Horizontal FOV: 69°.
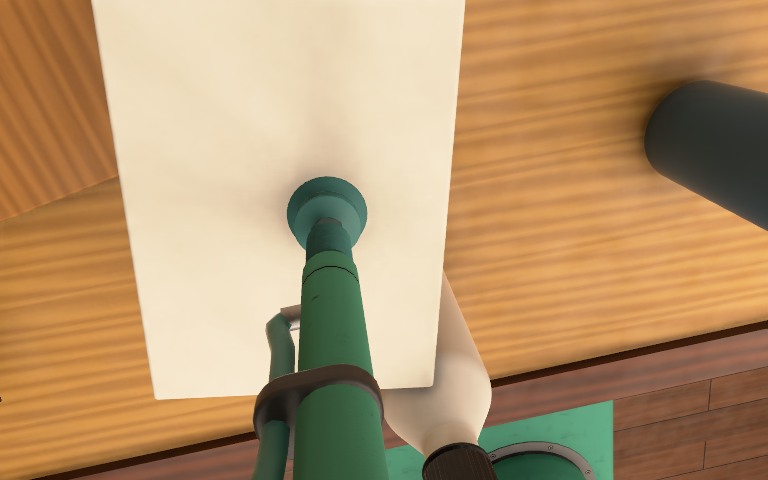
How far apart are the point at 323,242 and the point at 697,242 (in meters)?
0.359

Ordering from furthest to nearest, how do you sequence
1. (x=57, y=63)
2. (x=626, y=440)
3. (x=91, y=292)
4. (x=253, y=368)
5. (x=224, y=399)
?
(x=626, y=440) → (x=224, y=399) → (x=91, y=292) → (x=57, y=63) → (x=253, y=368)

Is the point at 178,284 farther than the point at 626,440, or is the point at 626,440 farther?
the point at 626,440

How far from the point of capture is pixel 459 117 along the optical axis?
37.3cm

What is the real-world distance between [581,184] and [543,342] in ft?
0.441

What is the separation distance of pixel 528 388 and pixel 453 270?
0.126 meters

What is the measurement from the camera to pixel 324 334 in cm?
13.4

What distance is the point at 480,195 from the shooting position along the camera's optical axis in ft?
1.304

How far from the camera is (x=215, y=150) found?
214 millimetres

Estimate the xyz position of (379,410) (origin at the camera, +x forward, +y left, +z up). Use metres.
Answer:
(0.120, 0.001, -0.037)

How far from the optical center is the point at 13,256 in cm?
37.8

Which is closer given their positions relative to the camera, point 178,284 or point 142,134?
point 142,134

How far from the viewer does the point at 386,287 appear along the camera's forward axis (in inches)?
9.68

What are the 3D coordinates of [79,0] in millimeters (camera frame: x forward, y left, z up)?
(306, 166, 130)

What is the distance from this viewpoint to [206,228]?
0.740 ft

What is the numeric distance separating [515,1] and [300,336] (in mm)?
287

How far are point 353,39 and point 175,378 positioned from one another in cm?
16.5

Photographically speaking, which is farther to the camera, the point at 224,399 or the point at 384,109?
the point at 224,399

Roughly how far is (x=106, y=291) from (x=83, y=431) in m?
0.129

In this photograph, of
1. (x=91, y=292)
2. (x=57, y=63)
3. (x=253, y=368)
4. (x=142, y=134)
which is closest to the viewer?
(x=142, y=134)

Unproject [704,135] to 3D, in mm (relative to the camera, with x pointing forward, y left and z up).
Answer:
(330, -189, 62)

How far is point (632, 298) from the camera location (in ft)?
1.470

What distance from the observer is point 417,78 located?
0.212m
